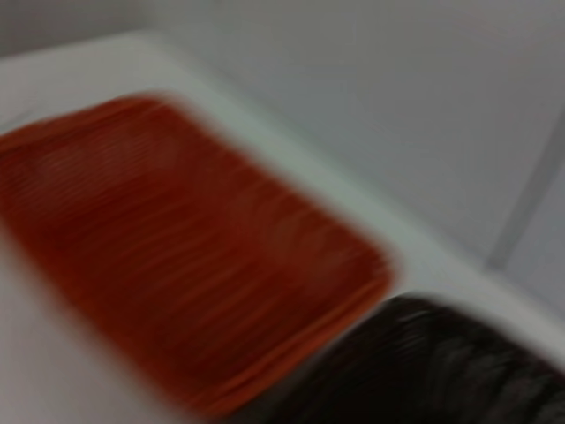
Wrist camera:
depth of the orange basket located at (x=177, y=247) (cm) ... 47.5
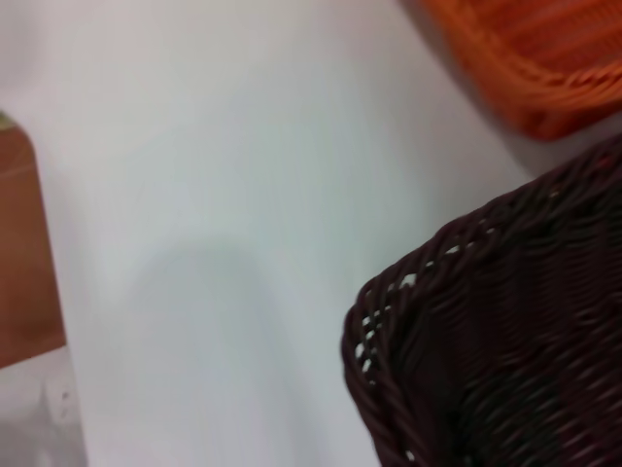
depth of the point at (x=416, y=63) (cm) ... 34.3
